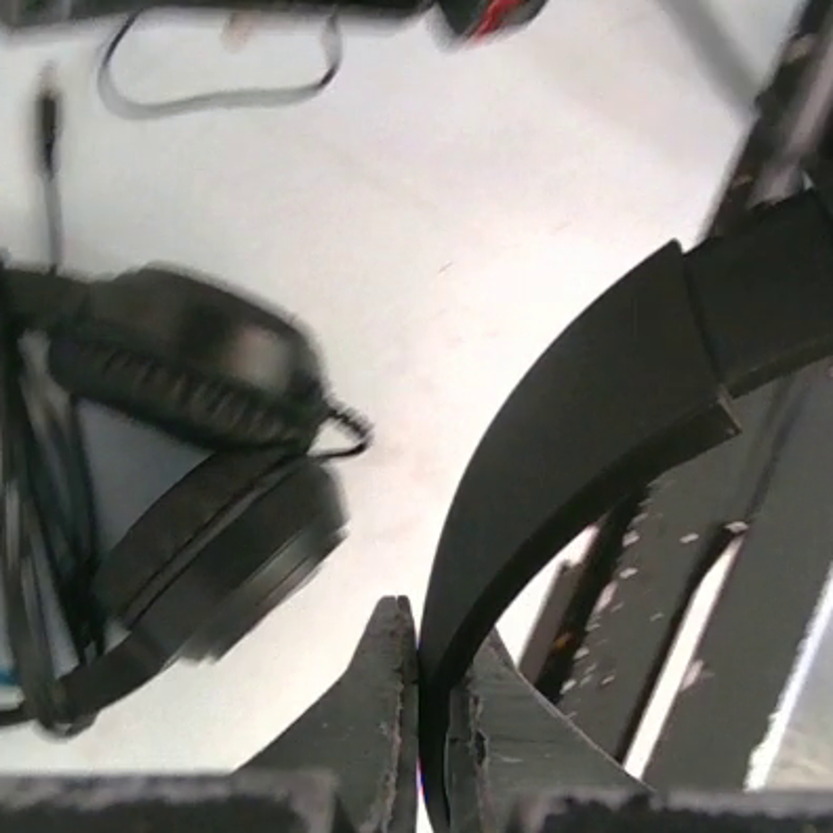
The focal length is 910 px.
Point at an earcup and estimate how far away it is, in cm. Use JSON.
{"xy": [232, 537], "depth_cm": 31.1}
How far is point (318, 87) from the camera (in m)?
0.41
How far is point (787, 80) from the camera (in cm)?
48.2
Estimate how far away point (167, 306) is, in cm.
31.2
